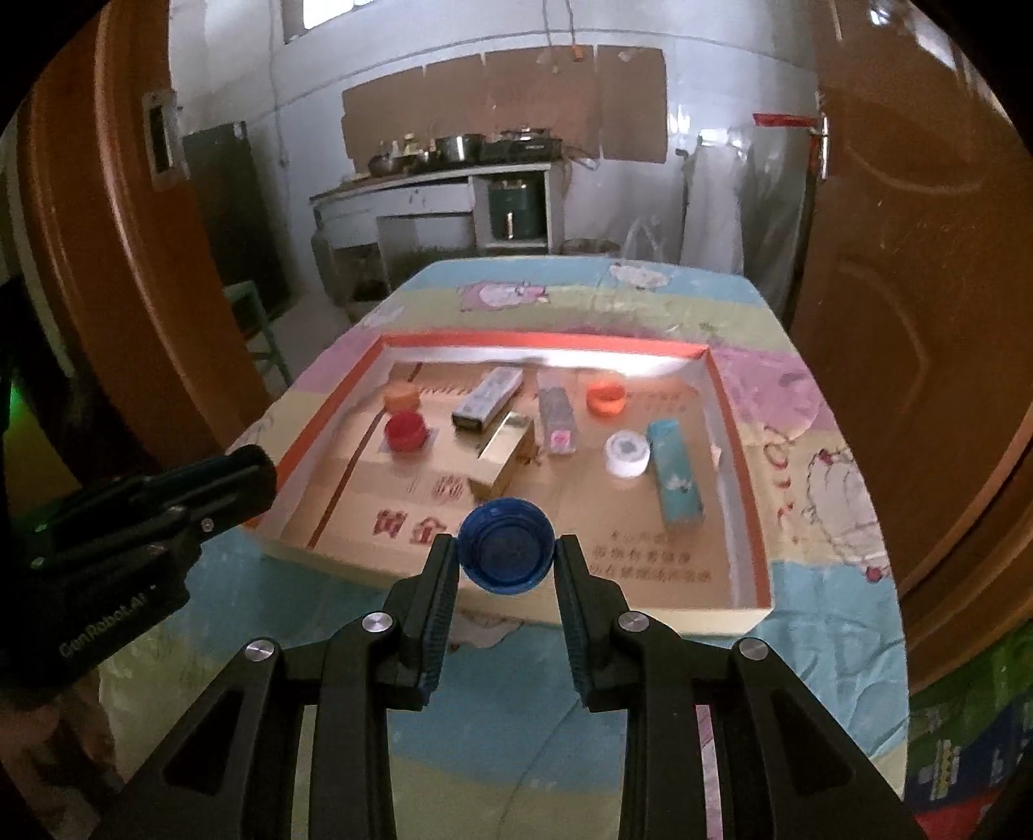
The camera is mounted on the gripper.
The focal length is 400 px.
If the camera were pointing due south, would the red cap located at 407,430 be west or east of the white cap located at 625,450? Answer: East.
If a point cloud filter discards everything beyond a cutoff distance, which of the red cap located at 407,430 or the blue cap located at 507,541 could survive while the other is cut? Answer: The blue cap.
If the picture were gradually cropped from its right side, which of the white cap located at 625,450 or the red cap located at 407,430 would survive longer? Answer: The red cap.
